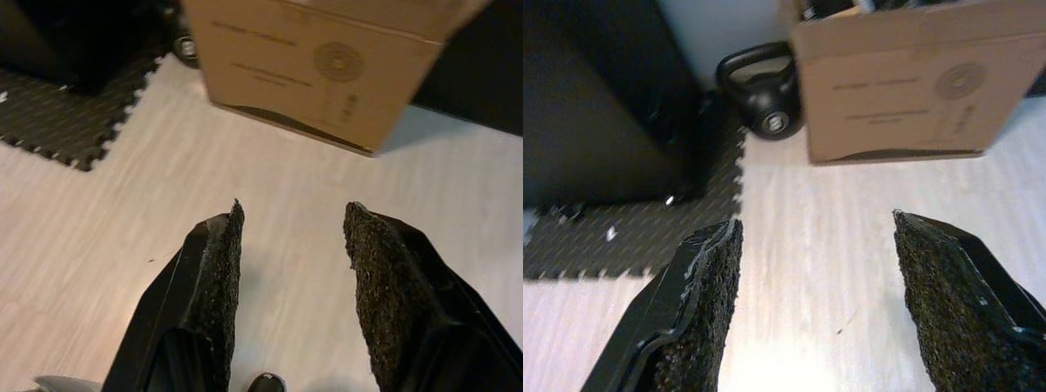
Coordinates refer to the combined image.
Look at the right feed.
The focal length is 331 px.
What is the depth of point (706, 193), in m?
0.849
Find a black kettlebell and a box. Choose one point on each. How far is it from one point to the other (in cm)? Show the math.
Black kettlebell: at (769, 101), depth ≈ 83.5 cm
Box: at (899, 82), depth ≈ 60.4 cm
Offset in the image plane ≈ 25.2 cm
Depth offset = 83.5 - 60.4 = 23.1 cm
Total distance = sqrt(offset in the image plane^2 + depth offset^2) = sqrt(25.2^2 + 23.1^2) = 34.2 cm
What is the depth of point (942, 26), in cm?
49.9
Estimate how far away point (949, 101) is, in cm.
64.3
